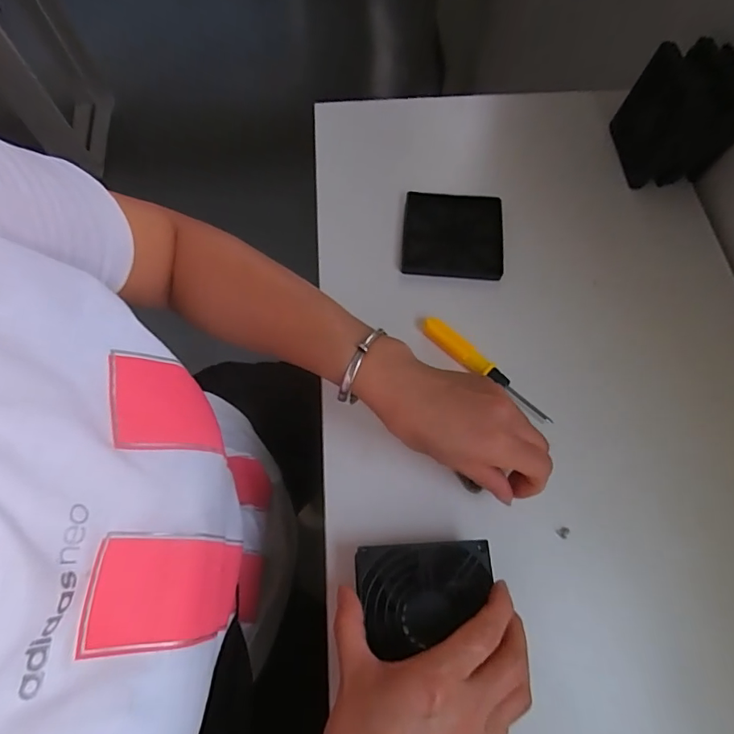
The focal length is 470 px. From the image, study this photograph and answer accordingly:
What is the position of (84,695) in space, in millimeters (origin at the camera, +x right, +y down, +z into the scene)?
(-123, 143, 209)

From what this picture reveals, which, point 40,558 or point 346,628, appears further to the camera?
point 346,628

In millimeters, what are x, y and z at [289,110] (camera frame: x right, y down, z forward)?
(-319, -1059, 1935)

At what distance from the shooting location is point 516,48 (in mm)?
1470

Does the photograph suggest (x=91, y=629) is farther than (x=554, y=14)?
No

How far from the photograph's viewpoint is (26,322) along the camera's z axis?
22.3 centimetres

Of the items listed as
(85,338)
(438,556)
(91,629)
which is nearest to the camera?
(91,629)

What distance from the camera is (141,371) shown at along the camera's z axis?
266 millimetres

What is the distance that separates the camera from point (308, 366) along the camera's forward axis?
352 mm

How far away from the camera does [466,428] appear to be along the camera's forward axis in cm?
30.1

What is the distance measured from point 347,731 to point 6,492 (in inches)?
8.28

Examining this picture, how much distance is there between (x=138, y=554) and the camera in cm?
24.4

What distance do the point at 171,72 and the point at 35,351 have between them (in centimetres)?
203.1

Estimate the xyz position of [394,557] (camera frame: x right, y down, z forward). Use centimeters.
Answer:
(2.0, 13.2, 32.9)

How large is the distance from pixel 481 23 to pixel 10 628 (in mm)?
1756

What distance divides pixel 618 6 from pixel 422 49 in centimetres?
62.4

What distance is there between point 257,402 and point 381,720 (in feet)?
1.615

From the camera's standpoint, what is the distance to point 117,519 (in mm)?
236

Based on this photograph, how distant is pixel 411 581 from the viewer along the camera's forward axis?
0.323 m

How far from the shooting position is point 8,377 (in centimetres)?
20.6

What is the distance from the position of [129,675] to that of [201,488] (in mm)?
92

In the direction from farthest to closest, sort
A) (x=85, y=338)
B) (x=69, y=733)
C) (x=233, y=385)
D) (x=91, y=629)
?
(x=233, y=385), (x=85, y=338), (x=91, y=629), (x=69, y=733)

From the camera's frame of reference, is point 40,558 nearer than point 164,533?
Yes
